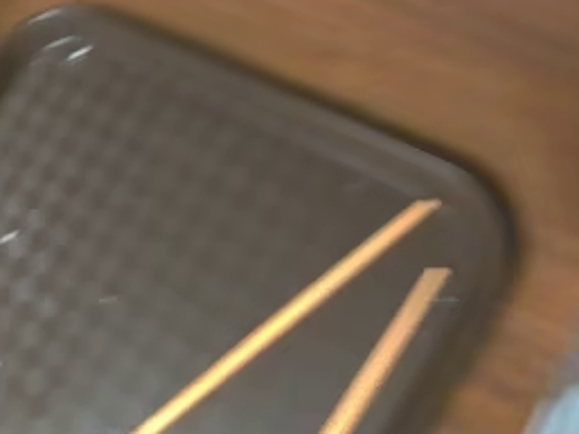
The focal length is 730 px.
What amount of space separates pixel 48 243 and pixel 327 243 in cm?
14.7

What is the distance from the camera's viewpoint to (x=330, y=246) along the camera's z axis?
1.143ft

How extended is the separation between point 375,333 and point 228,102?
0.455ft

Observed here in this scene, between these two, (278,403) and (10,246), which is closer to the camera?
(278,403)

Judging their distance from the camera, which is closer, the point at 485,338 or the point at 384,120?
the point at 485,338

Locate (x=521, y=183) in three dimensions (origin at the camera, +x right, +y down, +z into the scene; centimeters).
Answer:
(9.9, -1.4, 34.7)

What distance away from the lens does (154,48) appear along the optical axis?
1.300ft

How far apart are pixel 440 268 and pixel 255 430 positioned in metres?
0.108

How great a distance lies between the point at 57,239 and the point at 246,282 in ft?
0.351

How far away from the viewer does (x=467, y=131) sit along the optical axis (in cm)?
35.8

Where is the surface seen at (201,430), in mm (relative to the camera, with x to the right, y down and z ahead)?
(-41, 99, 333)

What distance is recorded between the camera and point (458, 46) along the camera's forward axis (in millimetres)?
372

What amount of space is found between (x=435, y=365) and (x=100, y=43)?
0.807 ft

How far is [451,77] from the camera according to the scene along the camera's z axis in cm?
36.8

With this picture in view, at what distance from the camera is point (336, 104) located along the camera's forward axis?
1.225ft

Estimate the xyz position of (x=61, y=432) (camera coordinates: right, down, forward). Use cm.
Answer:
(-11.2, 10.7, 34.4)

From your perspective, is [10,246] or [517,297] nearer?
[517,297]

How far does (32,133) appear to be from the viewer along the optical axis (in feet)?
1.306

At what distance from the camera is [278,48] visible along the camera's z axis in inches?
15.31

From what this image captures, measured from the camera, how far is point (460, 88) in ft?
1.200

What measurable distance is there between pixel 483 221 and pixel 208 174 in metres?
0.130
